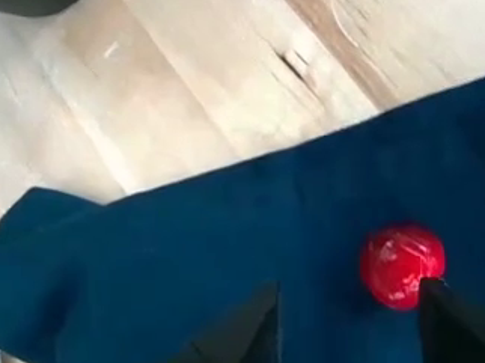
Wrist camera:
the small round red berry at (401, 265) side relative to gripper (left/right) = right
